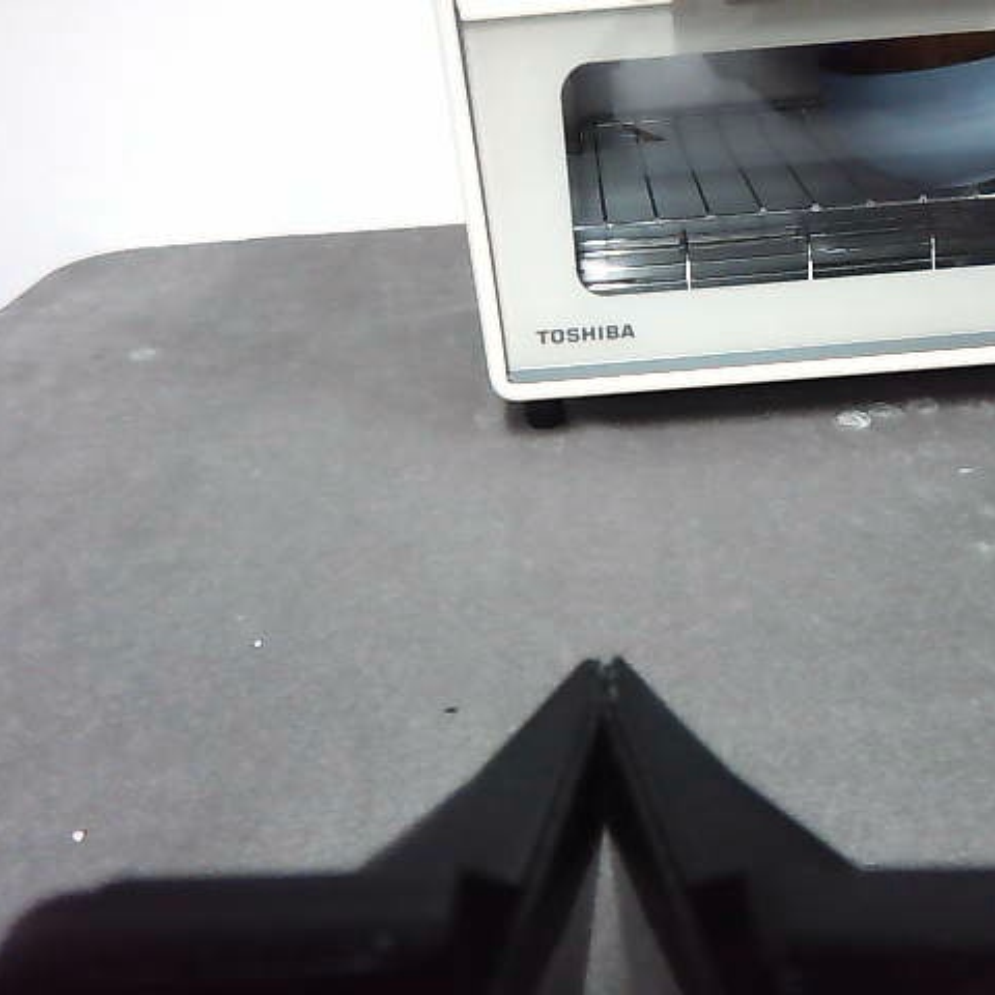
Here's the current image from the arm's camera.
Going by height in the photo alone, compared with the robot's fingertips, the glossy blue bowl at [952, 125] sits higher.
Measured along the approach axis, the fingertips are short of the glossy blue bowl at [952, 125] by 27.2 centimeters.
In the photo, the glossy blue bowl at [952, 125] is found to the right of the gripper.
